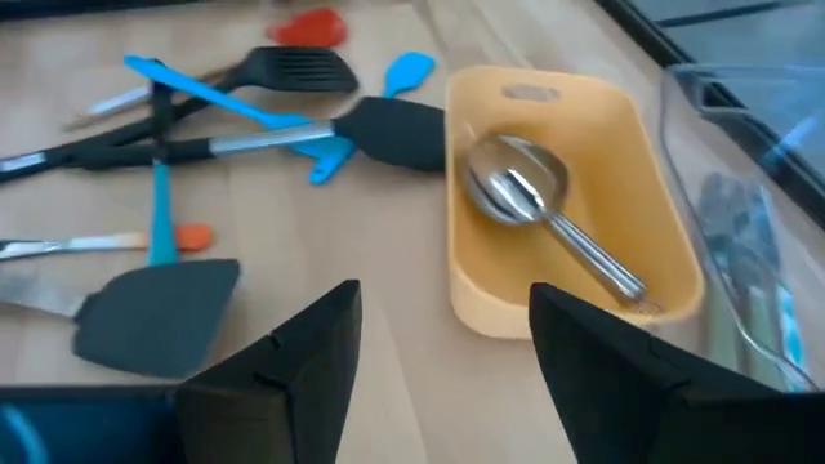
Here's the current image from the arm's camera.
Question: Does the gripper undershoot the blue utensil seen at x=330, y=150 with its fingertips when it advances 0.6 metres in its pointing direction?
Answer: no

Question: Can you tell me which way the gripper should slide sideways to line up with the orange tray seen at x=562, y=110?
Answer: right

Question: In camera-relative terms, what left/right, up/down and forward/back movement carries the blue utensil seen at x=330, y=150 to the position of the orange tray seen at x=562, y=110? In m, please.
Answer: 0.198 metres to the right, 0.030 metres up and 0.018 metres back

